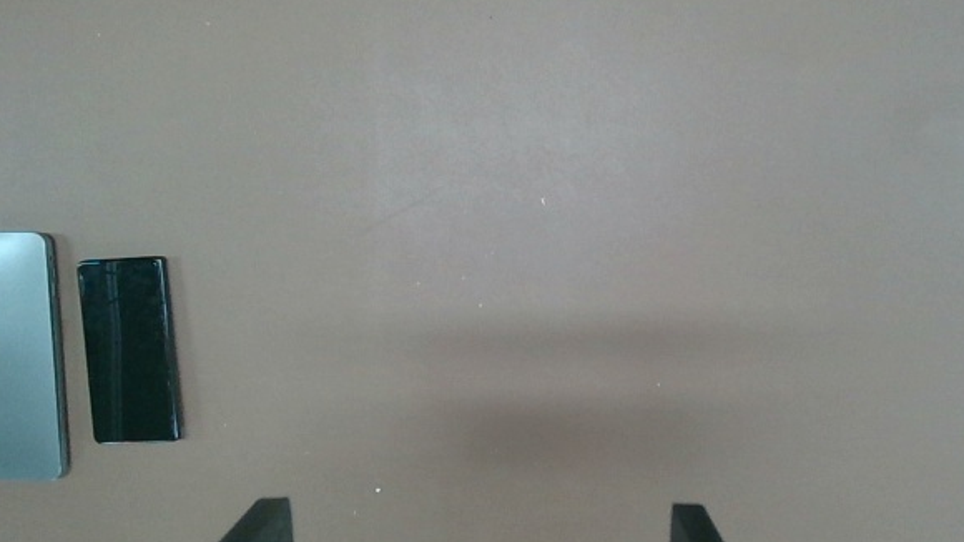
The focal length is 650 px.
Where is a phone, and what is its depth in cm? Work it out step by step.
Position in the image: (130, 339)
Edges: (121, 258), (139, 440)
Apparent size = sqrt((139 - 121)^2 + (440 - 258)^2) = 183 px
Actual size: about 15.6 cm
Distance = focal length * actual size / apparent size = 650 * 15.6 / 183 = 55.4 cm
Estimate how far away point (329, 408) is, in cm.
54.4
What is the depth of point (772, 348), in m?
0.533
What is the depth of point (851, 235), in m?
0.523
